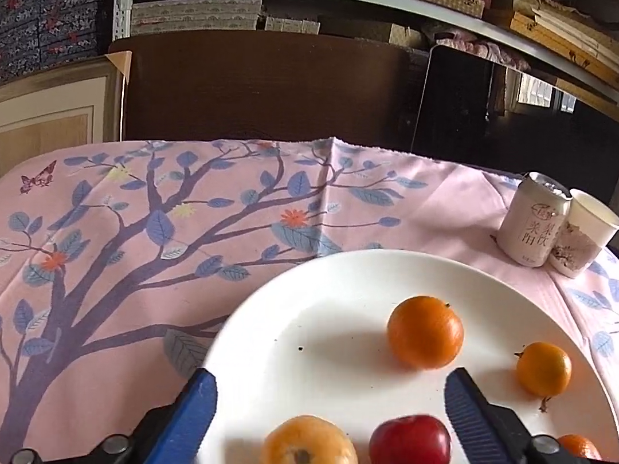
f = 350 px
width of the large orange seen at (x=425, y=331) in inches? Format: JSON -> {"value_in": 1.8}
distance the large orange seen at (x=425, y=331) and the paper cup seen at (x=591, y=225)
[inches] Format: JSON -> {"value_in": 10.0}
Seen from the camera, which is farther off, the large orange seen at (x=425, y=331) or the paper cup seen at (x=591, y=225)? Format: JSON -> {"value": "paper cup"}
